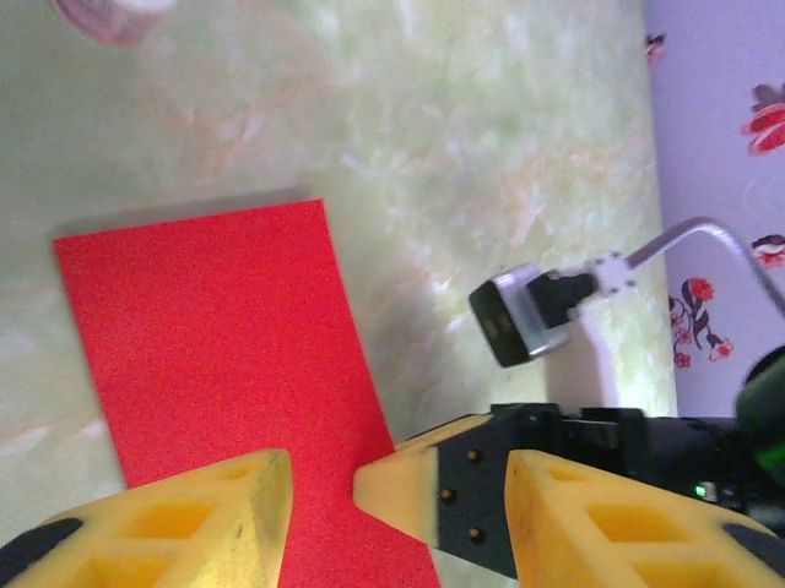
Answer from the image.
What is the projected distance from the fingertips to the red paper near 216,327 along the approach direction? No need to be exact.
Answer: Close to 79 mm.
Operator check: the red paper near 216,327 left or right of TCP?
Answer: Hmm, left.
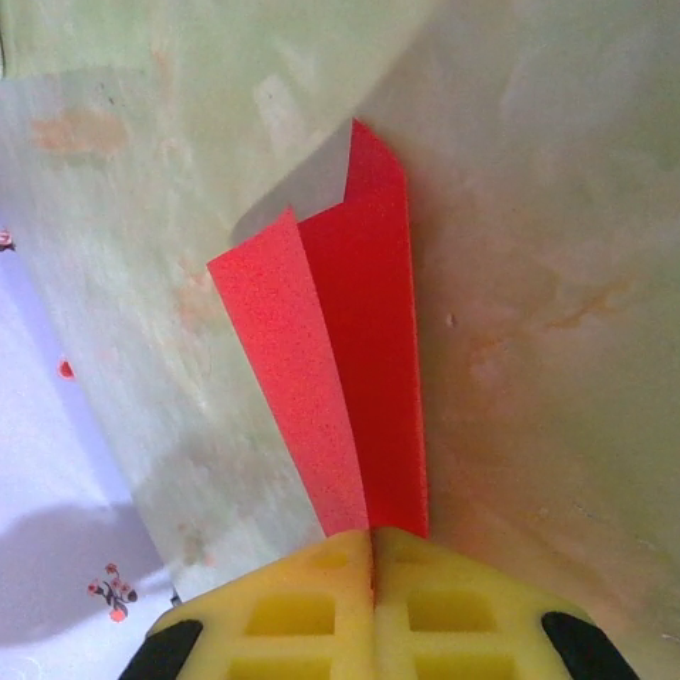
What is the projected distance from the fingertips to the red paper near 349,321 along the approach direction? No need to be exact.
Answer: Close to 22 mm.
